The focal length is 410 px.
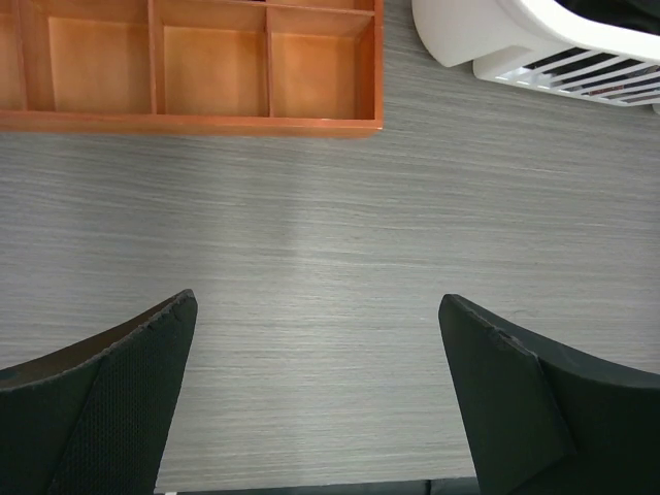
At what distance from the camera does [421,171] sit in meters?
0.39

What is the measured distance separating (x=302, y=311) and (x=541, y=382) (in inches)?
11.94

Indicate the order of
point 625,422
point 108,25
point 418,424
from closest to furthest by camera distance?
point 625,422
point 108,25
point 418,424

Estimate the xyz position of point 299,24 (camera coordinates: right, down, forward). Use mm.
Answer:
(-26, -187, 334)

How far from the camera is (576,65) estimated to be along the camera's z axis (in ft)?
1.02

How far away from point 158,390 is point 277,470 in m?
0.32

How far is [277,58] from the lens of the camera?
34.7cm

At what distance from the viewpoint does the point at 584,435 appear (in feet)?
0.23

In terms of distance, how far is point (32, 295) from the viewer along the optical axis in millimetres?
330

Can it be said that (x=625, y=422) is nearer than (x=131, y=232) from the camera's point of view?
Yes

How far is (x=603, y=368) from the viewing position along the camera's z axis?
3.10 inches

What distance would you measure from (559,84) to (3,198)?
19.04 inches

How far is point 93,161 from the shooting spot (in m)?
0.33

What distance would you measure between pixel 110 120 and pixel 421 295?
0.31m

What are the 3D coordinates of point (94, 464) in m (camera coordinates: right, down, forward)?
(-0.048, 0.044, 0.082)

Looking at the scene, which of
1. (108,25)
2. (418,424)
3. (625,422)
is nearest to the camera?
(625,422)

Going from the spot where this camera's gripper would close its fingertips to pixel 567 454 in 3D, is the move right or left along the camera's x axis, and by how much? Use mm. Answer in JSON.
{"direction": "right", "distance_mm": 48}

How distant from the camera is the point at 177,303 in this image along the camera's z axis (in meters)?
0.13

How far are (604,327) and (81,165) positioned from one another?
547 millimetres

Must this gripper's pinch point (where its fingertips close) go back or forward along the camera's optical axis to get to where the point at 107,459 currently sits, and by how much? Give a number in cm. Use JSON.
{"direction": "back", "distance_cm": 6.2}

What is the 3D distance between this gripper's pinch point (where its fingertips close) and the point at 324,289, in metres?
0.23

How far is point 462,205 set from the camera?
0.40 m

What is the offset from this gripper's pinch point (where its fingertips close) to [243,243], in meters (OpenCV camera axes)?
(-0.074, -0.023, 0.211)

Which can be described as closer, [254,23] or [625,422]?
[625,422]

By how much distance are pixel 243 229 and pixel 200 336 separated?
103 mm

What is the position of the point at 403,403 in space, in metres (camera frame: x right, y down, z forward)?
(0.073, 0.155, 0.407)
